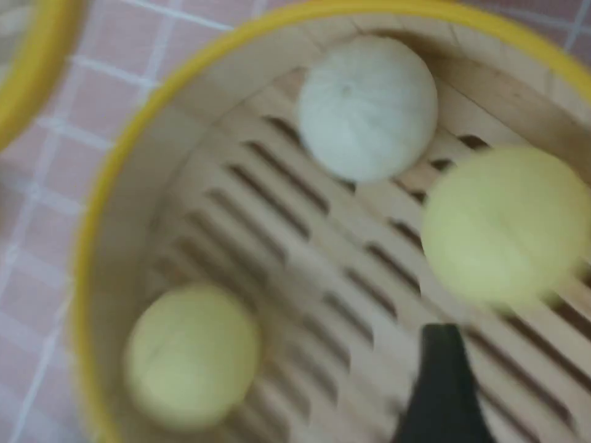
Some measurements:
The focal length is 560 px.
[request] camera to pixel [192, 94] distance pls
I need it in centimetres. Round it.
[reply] 24cm
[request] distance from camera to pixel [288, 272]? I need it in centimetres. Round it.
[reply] 24cm
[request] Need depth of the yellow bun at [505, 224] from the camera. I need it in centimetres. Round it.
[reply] 18cm
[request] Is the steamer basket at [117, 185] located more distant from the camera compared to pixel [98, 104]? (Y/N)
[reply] N
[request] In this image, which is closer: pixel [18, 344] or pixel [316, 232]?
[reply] Pixel [316, 232]
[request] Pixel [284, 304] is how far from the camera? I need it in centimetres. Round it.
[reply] 24cm
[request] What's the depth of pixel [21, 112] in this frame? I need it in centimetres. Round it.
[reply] 32cm
